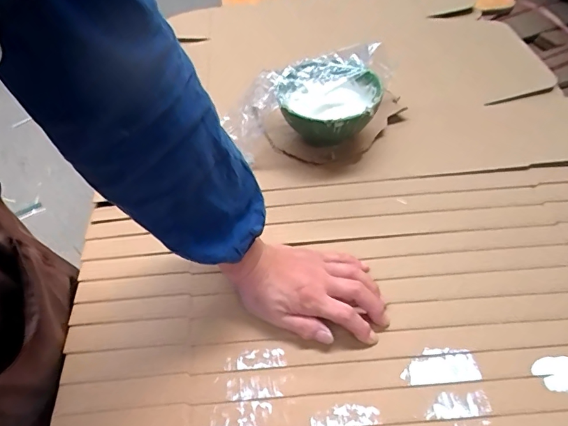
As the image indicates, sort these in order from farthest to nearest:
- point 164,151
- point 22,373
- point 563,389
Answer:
point 563,389 > point 22,373 > point 164,151

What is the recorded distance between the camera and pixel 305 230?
20.85 inches

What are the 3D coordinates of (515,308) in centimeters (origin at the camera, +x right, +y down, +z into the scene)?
(23.5, 9.8, 46.9)

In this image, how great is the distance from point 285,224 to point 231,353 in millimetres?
166

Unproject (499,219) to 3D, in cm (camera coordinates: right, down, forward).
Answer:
(24.9, 0.7, 53.3)

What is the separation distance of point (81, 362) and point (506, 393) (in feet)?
1.350

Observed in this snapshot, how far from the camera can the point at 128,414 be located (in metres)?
0.410

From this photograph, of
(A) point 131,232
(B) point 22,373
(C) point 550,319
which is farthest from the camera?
(A) point 131,232

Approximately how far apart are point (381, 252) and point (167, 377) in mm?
267

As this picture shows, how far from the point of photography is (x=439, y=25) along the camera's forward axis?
86.8 cm

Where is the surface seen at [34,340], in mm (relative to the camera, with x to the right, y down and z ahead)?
(-231, 118, 395)

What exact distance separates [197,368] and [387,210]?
11.26 inches

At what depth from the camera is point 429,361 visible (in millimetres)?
435

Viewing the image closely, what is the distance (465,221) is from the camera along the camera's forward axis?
53.4 cm

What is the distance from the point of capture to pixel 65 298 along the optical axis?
0.477 m

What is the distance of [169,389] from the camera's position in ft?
1.386

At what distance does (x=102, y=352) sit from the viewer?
44.9 centimetres

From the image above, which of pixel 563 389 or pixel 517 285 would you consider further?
pixel 517 285

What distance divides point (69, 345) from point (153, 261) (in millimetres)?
124

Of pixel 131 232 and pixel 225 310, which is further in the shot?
pixel 131 232

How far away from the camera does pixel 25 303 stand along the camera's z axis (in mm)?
400

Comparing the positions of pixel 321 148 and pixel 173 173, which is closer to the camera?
pixel 173 173

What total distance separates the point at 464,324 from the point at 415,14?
0.599m
